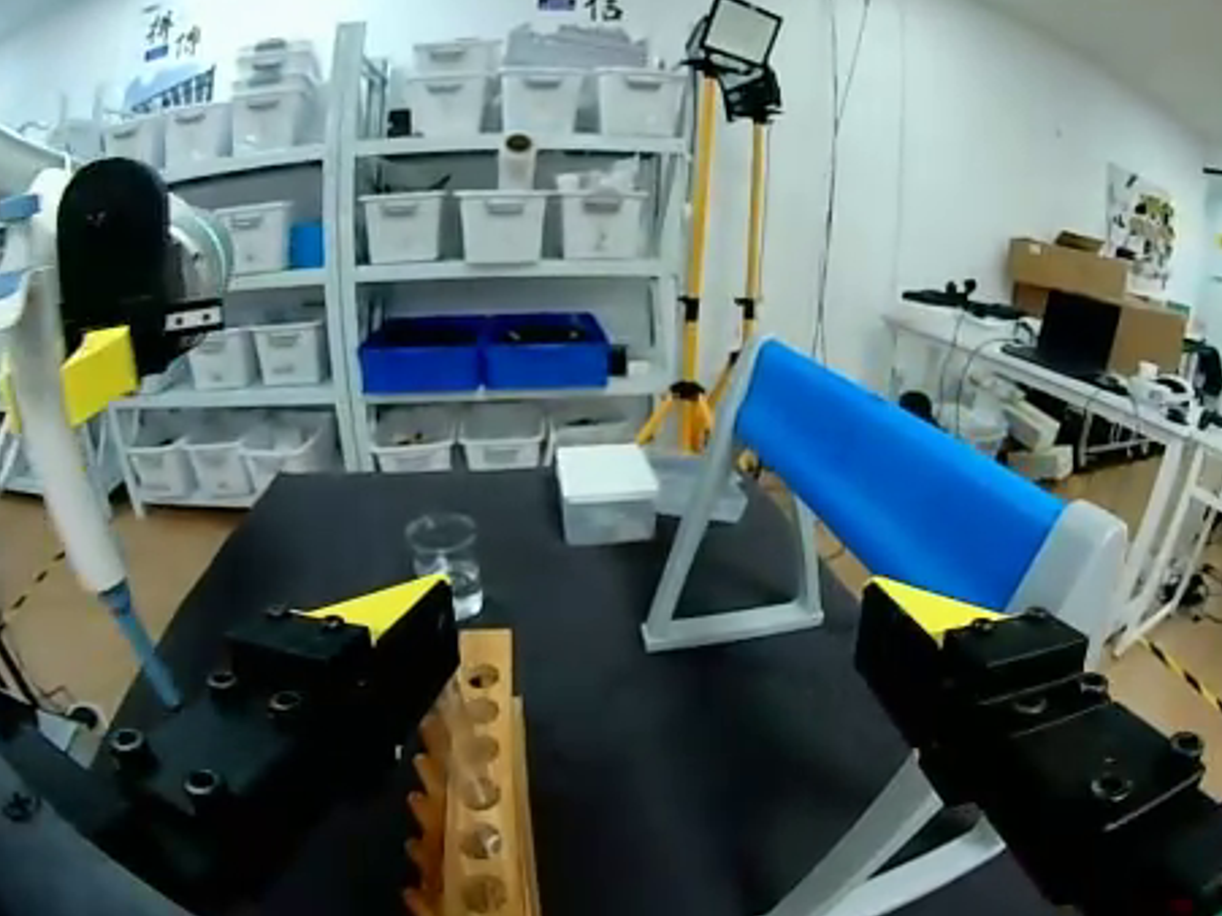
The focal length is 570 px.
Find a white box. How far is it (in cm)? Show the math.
Position in the image: (602, 491)
Endpoints: (560, 496), (660, 492)
Span in the image = √((660 − 560)² + (496 − 492)²) = 100 px
Actual span ≈ 10.8 cm
Depth = focal length × actual span / span in the image = 570 × 10.8 / 100 = 61.6 cm
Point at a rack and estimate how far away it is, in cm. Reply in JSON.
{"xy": [483, 822], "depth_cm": 20.4}
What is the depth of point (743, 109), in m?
1.969
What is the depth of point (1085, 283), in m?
2.671
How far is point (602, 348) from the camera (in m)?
1.897
